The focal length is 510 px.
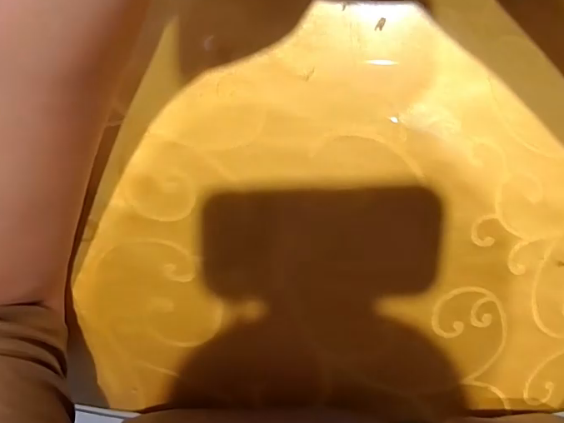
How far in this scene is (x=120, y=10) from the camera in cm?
12.9

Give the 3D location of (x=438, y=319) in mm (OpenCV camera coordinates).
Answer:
(83, 57, 254)

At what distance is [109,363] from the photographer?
27.4cm

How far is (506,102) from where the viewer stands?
227mm

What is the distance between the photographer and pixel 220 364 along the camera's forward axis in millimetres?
268

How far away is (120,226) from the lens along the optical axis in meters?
0.255

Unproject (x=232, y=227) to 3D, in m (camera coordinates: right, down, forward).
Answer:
(-0.024, 0.008, 0.251)

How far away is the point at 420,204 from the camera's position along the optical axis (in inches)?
9.51

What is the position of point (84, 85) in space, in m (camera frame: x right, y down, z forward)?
(-0.061, -0.039, 0.146)

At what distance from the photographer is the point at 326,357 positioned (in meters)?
0.261

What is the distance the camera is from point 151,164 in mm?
248

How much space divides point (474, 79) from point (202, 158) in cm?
13.7

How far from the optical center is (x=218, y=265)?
25.5 cm

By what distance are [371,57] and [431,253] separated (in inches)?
3.85
